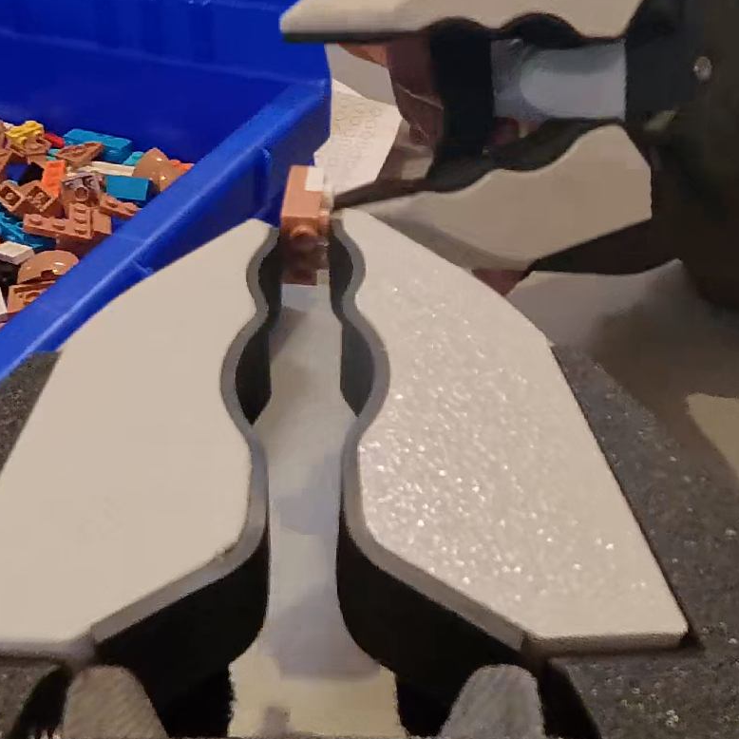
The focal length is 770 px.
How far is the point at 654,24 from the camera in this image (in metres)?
0.184

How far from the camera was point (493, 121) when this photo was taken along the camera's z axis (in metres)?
0.218

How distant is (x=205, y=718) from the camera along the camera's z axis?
222 millimetres

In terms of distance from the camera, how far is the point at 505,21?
0.157 m

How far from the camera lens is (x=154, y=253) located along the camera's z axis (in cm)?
20.6

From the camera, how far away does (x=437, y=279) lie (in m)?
0.109

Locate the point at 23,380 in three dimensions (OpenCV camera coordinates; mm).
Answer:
(-41, 0, 88)

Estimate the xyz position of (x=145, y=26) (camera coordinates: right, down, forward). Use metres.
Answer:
(-0.095, -0.147, 0.301)

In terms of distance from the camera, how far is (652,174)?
0.636 ft

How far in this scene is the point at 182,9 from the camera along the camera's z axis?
29.2cm

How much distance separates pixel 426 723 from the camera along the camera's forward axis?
23.2 cm
